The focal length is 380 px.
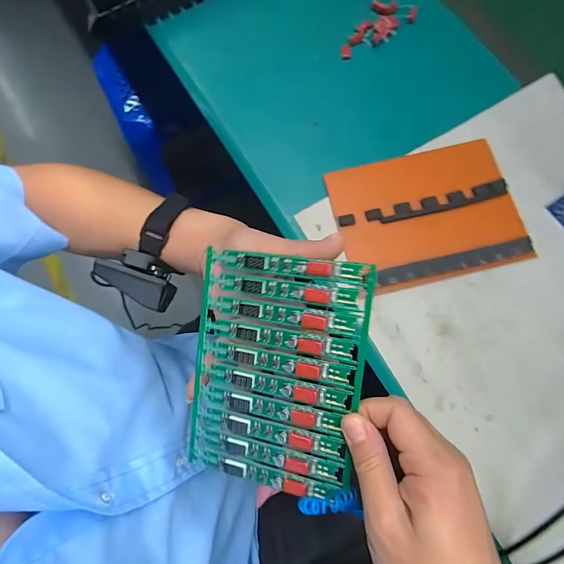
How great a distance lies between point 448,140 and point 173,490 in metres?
0.41

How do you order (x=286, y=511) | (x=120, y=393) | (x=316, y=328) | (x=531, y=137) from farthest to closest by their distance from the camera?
1. (x=286, y=511)
2. (x=531, y=137)
3. (x=120, y=393)
4. (x=316, y=328)

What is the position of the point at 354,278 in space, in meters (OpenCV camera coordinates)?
(0.047, -0.002, 0.243)

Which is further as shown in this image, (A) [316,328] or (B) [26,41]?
(B) [26,41]

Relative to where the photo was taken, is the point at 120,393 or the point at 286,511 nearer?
the point at 120,393

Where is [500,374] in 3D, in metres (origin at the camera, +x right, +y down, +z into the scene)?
(0.190, 0.081, 0.328)

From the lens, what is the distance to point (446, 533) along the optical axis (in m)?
0.19

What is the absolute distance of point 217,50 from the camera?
0.43 meters

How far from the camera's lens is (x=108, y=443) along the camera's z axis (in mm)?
274

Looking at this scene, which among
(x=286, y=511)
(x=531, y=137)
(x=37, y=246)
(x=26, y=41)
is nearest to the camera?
(x=37, y=246)

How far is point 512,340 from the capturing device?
334 millimetres

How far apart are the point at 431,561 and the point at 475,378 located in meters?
0.17

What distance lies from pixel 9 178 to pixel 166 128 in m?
0.54

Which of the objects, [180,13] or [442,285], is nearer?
[442,285]

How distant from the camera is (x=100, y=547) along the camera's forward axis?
0.23 meters

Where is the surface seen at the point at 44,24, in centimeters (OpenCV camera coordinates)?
(-91.8, -99.2, 145.6)

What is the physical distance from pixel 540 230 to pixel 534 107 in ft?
0.42

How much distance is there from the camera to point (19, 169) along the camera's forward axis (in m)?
0.36

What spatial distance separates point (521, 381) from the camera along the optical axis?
1.068 feet

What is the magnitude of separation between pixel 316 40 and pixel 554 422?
44.2 centimetres

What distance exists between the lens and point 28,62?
5.232ft

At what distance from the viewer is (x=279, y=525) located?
0.43m

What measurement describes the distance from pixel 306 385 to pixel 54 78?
6.275 ft
